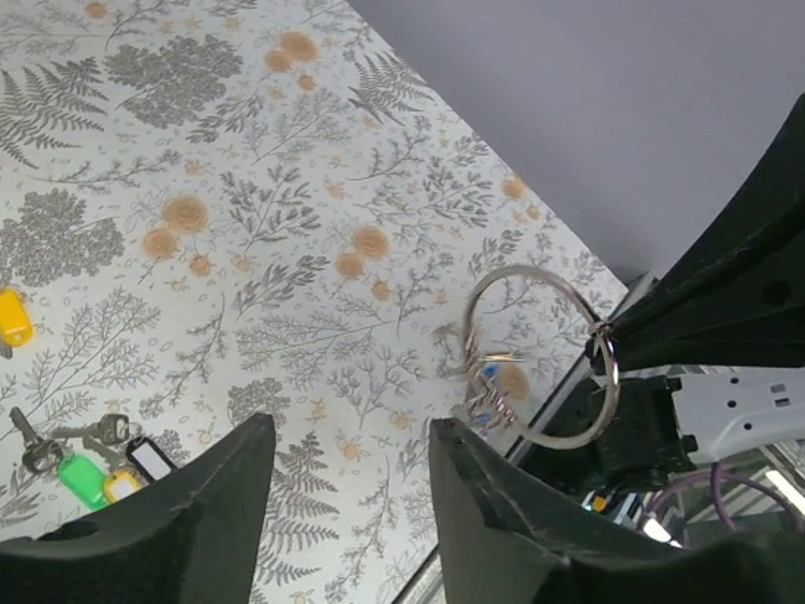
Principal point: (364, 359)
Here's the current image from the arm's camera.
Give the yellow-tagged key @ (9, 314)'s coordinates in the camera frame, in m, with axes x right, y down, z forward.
[-0.267, -0.033, 0.427]
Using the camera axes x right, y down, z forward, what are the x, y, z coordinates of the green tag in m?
[-0.202, 0.083, 0.406]
